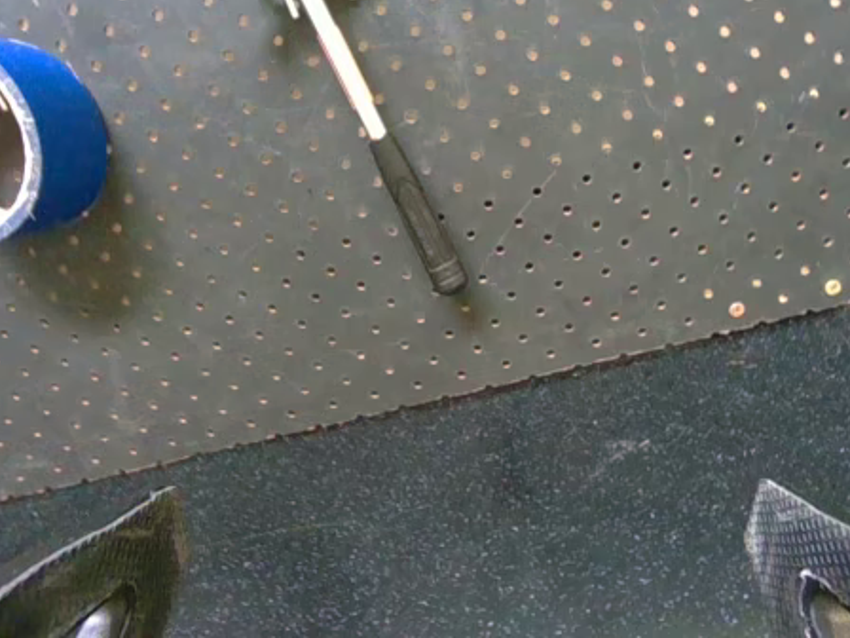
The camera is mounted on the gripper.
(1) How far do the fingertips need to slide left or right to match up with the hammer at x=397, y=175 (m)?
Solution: left 0.038 metres
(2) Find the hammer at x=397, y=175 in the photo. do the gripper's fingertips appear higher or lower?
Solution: lower
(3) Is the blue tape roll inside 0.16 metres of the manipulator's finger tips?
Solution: no
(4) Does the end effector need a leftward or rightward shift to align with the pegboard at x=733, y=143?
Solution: right
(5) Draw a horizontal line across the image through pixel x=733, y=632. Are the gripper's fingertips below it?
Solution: no
